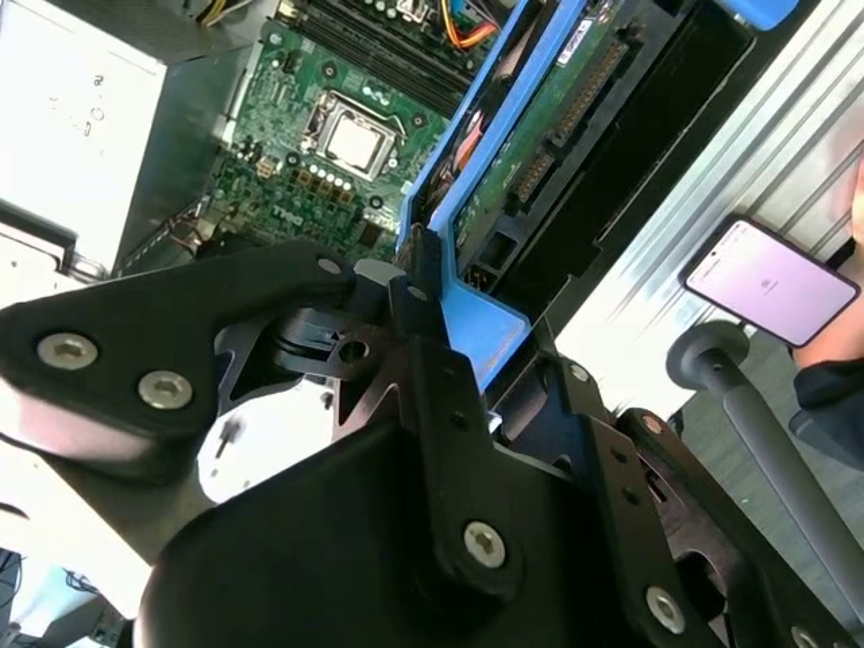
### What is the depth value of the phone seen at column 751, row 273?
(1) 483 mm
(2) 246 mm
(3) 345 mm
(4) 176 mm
1

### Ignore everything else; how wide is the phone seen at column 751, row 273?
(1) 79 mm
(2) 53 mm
1

